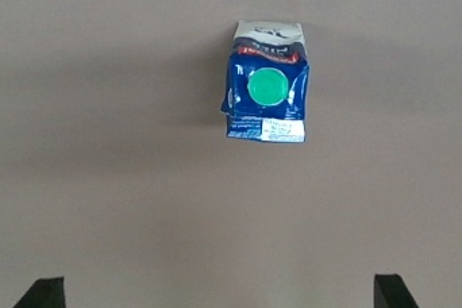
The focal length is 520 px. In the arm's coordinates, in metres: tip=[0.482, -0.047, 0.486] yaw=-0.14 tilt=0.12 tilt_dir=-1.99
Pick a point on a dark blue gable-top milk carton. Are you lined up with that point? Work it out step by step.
Dark blue gable-top milk carton: at (268, 68)
Going straight down, the gripper lands at: (248, 86)
Offset right in the image ≈ 0.017 m
Offset up in the image ≈ 0.015 m
Image right, in the arm's axes = (cos(yaw), sin(yaw)) = (cos(-0.14), sin(-0.14)) = (0.990, -0.140)
Image up, in the arm's axes = (-sin(yaw), cos(yaw)) = (0.140, 0.990)
Move = offset right × image right + offset up × image up = 0.017 × (0.990, -0.140) + 0.015 × (0.140, 0.990) = (0.019, 0.012) m
Goal = tip + move = (0.482, -0.047) + (0.019, 0.012) = (0.501, -0.035) m
Length of the move = √(0.019² + 0.012²) = 0.022 m
Lined up (within 0.02 m)? 0.022 ≥ 0.02, so no
